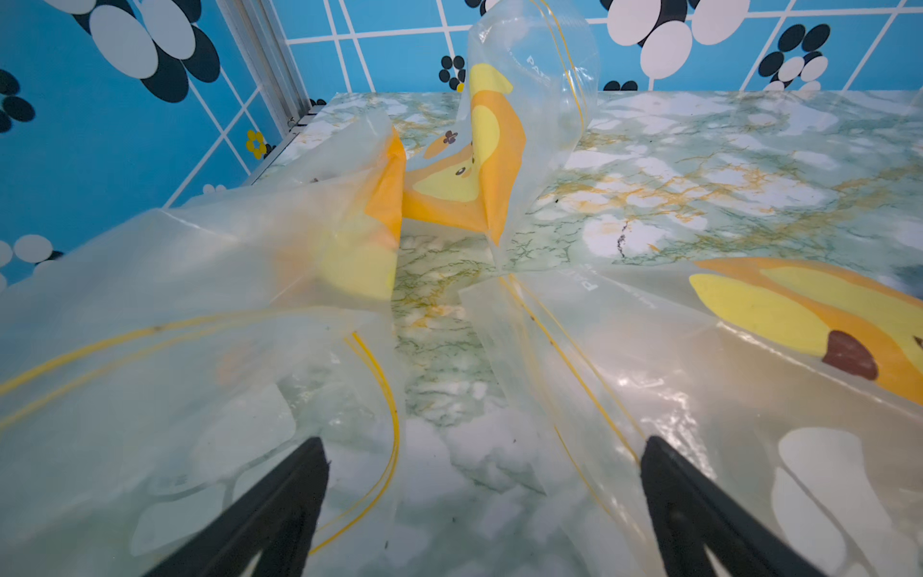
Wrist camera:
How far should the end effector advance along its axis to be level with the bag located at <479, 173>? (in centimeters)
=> 11.3 centimeters.
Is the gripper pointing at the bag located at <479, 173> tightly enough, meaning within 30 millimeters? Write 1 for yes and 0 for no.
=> 0
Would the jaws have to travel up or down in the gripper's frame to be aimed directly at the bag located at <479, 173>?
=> Up.
